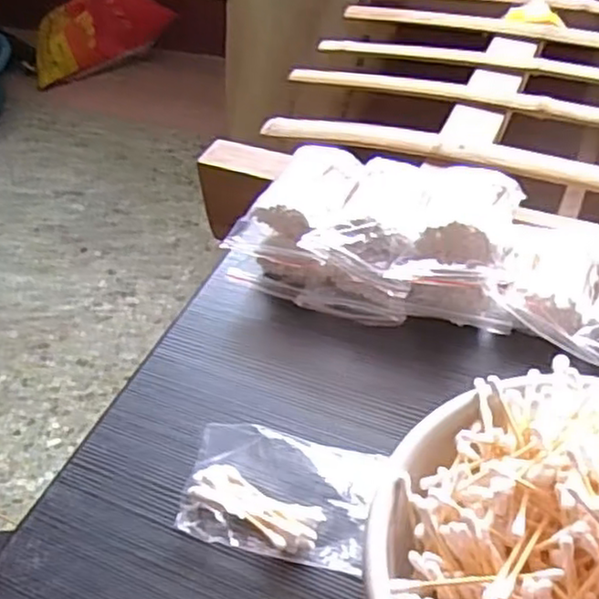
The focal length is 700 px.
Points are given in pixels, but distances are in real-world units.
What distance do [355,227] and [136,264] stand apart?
89.9 centimetres

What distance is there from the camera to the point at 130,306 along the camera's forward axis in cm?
122.6

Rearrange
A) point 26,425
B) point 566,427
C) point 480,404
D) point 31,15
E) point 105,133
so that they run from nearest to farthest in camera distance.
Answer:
point 566,427 → point 480,404 → point 26,425 → point 105,133 → point 31,15

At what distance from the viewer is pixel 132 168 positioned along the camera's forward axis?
1502 millimetres

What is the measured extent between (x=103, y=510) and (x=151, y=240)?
3.206 ft

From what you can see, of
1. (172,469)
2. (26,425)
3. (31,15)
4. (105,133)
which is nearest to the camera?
(172,469)

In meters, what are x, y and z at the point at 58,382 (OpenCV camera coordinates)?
(-0.387, 0.133, 1.115)

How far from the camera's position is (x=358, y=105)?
1.22 m

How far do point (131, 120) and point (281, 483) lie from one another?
1.39 m

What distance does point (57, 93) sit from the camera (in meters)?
1.71

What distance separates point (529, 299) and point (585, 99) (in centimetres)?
41.3

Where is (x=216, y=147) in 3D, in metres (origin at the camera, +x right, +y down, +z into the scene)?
(-0.077, -0.142, 0.652)

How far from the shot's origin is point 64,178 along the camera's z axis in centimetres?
147.6

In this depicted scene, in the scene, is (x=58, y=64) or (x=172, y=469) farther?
(x=58, y=64)

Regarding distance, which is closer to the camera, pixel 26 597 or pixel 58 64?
pixel 26 597

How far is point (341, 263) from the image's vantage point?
1.471 ft

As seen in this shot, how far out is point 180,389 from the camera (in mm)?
458

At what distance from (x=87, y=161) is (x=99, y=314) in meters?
0.46

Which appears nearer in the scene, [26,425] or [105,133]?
[26,425]

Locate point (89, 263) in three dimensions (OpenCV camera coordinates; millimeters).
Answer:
(-389, -66, 1285)

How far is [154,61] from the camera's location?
178.4cm

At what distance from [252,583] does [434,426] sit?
12.7cm

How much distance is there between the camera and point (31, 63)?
1.74 metres
